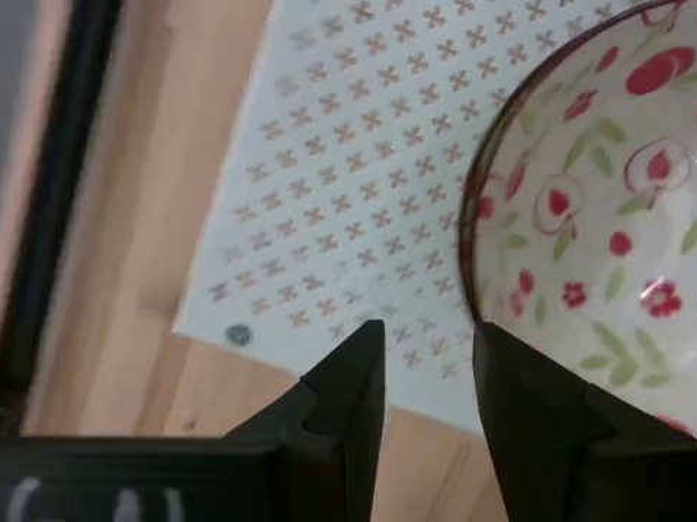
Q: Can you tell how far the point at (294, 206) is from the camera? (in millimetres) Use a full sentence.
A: Relative to the camera, the point at (294, 206) sits at a depth of 178mm.
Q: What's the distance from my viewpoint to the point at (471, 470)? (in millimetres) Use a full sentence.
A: The depth of the point at (471, 470) is 353mm.
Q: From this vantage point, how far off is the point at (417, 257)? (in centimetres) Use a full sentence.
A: Relative to the camera, the point at (417, 257) sits at a depth of 17.9cm.
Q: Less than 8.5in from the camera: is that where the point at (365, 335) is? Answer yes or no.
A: Yes.
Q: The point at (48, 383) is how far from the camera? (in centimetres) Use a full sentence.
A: Looking through the camera, the point at (48, 383) is about 35.0cm away.
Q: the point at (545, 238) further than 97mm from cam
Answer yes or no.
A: Yes.
